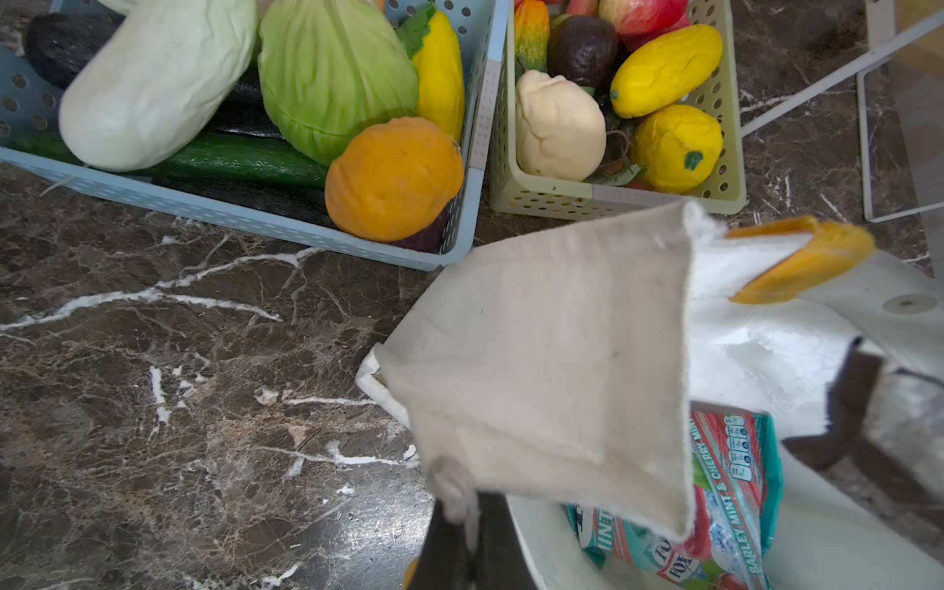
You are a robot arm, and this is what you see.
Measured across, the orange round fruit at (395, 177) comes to 7.9cm.
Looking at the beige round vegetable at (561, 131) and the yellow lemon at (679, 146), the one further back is the yellow lemon.
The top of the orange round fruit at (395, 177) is 11.9cm above the table.
